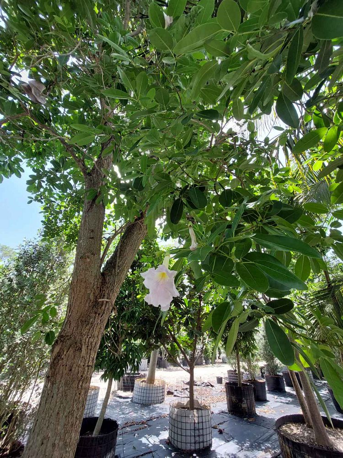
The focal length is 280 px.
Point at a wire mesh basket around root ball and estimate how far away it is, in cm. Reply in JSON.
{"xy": [190, 426], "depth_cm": 341.3}
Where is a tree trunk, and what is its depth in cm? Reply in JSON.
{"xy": [314, 414], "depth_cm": 281.0}
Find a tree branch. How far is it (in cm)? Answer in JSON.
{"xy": [61, 139], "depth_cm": 191.9}
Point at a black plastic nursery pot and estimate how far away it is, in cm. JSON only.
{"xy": [240, 399], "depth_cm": 478.9}
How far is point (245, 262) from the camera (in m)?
0.934
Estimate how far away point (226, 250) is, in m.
1.014
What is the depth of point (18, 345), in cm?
334.5
